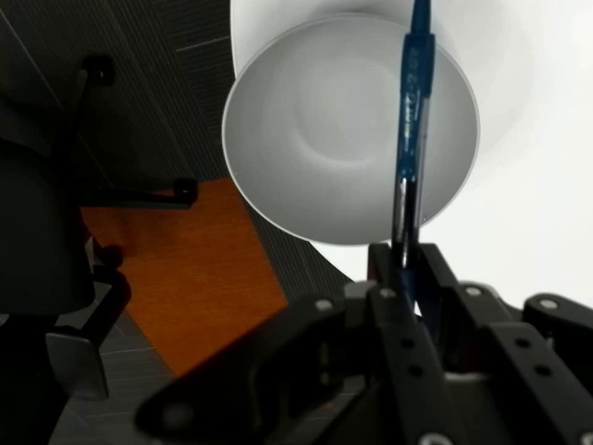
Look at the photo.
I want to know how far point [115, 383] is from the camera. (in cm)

230.9 centimetres

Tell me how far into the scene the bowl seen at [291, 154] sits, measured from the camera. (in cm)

37.6 centimetres

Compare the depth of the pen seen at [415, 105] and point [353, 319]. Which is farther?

The pen seen at [415, 105]

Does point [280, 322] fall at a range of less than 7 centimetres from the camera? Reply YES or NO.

NO

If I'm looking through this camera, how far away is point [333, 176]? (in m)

0.385 metres

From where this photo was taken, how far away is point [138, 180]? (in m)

1.501 metres

